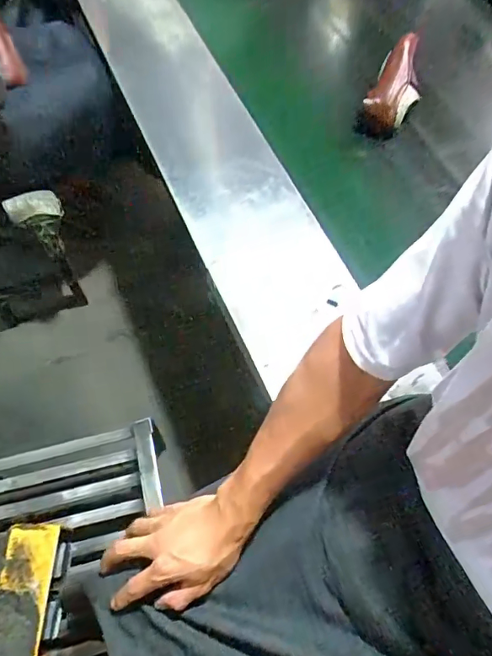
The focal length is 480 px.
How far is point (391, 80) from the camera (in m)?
1.01
